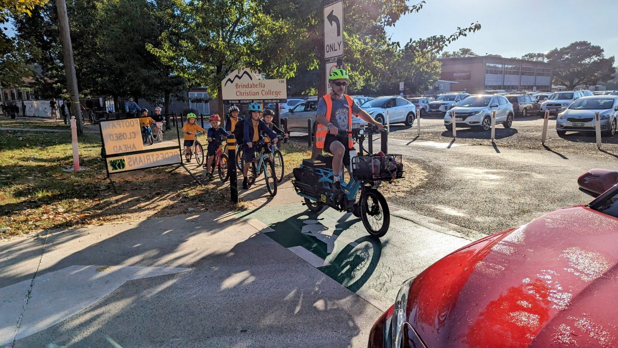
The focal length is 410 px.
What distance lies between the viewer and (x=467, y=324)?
5.62 feet

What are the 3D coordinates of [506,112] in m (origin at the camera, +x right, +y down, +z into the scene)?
(9.35, -2.93, 19.62)

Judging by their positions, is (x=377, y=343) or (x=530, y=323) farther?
(x=377, y=343)

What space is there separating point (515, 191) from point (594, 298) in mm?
6348

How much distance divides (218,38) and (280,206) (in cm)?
1197

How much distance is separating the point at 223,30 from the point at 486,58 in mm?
65782

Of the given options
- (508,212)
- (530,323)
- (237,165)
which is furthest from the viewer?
(237,165)

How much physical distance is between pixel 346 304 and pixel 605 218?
6.71ft

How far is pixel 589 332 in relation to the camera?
1487 mm

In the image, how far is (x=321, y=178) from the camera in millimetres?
5879

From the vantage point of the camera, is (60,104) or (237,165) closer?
(237,165)

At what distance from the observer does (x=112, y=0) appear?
24.4m

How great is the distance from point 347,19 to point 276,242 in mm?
6806

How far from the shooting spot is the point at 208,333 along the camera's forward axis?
3.14 m

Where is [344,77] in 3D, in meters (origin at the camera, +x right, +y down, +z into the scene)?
(0.49, -1.32, 5.64)

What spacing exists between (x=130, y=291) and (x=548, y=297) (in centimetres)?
346

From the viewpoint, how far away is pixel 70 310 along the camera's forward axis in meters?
3.50

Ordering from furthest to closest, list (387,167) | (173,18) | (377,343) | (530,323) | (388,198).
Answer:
(173,18) → (388,198) → (387,167) → (377,343) → (530,323)

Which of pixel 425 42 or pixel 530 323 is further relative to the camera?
pixel 425 42

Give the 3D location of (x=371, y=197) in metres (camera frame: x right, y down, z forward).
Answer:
(0.78, 0.30, 5.22)

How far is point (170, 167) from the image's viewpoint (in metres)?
11.0

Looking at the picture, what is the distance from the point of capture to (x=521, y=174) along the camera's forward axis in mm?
8914

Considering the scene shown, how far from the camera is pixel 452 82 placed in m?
71.4
